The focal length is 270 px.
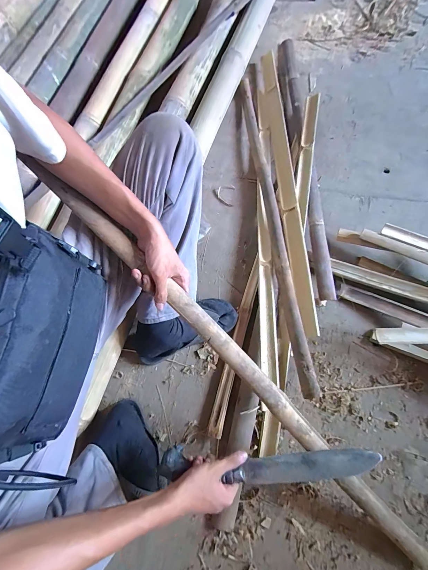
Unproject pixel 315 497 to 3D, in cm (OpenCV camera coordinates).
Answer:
(19.8, 41.7, 51.2)

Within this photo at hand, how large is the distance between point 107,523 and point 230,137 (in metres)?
0.969

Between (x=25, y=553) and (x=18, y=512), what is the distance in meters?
0.084

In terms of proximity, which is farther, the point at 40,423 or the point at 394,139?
the point at 394,139

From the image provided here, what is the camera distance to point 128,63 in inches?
37.17

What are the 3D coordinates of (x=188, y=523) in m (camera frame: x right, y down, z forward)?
(-0.050, 0.464, 0.499)

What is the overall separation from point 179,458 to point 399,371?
50.9 centimetres

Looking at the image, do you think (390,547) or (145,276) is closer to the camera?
(145,276)

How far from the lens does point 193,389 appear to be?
597 millimetres

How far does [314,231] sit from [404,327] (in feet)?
0.967

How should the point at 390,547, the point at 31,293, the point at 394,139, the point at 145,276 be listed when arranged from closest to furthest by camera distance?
the point at 31,293 < the point at 145,276 < the point at 390,547 < the point at 394,139

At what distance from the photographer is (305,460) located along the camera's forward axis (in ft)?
1.392

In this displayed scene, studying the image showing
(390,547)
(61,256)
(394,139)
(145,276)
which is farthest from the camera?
(394,139)

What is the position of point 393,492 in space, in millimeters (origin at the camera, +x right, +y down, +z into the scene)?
(350, 408, 515)

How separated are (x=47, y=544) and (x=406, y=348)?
0.697 m

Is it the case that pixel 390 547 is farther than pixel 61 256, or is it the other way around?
pixel 390 547

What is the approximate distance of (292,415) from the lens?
0.432 meters

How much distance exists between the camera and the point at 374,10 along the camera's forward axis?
1063 mm

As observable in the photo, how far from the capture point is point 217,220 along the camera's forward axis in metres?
0.750

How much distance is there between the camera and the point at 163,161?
0.412 meters

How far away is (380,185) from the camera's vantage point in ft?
2.545

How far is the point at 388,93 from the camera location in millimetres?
886

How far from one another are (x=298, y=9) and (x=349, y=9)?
20.1 centimetres
